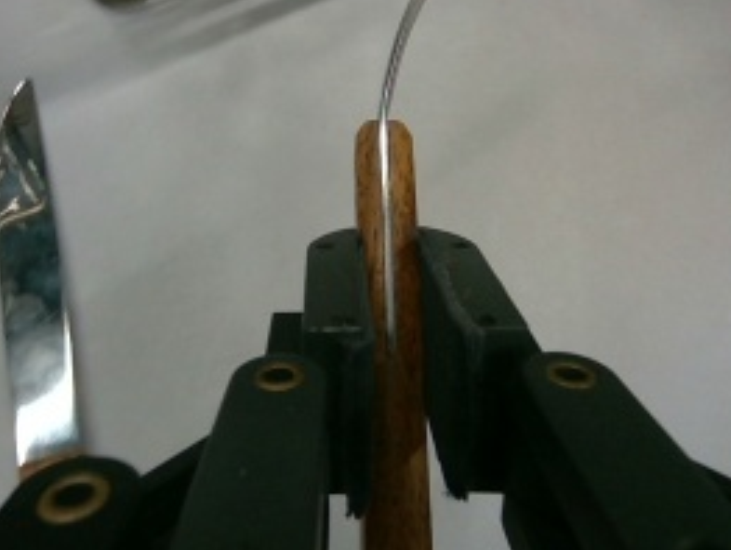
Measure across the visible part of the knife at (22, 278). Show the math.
Physical size ≈ 1.5 cm
Edge pixels: (0, 281), (63, 274)
Apparent size = √((63 - 0)² + (281 - 274)²) = 63 px
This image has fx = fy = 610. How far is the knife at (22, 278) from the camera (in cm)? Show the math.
Depth = focal length × physical size / apparent size = 610 × 1.5 / 63 = 14.5 cm
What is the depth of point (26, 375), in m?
0.143
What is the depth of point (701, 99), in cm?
22.4
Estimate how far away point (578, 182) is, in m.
0.198
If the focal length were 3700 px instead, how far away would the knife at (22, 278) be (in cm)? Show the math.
Depth = focal length × physical size / apparent size = 3700 × 1.5 / 63 = 88.1 cm
